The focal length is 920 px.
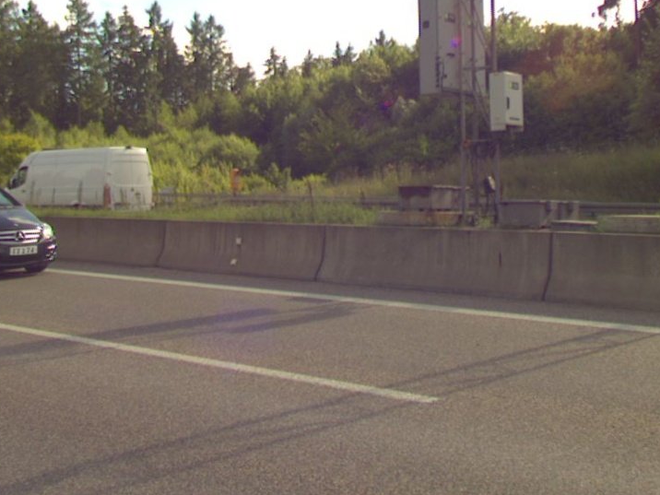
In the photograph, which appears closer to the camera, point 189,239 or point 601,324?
point 601,324

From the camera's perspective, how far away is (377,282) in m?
12.4

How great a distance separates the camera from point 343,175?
5242 centimetres

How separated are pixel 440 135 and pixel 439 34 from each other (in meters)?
39.4

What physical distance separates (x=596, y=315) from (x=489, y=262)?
194 cm

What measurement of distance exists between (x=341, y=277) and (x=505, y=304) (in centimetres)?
268

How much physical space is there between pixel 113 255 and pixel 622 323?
955cm

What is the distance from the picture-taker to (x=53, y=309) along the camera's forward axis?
1071cm

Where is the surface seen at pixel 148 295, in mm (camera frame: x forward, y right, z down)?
(12041, -2370, 604)

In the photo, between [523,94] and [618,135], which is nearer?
[523,94]

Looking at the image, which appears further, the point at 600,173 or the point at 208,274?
the point at 600,173

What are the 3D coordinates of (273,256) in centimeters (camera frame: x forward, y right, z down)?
(1383, -86, 12)

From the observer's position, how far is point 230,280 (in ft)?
45.5

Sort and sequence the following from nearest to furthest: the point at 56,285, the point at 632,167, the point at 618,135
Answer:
the point at 56,285, the point at 632,167, the point at 618,135

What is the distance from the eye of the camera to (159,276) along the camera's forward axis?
14.4 meters

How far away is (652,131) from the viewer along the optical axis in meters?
34.8

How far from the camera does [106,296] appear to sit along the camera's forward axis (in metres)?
12.0

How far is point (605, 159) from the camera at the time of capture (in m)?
40.1

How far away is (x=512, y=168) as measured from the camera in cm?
3917

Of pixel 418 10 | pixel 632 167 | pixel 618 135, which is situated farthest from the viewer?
pixel 618 135

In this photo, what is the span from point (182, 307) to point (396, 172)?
128 feet

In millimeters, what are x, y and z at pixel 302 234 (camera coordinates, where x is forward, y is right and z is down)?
(13446, -398, -197)

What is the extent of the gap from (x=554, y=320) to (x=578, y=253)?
156 centimetres
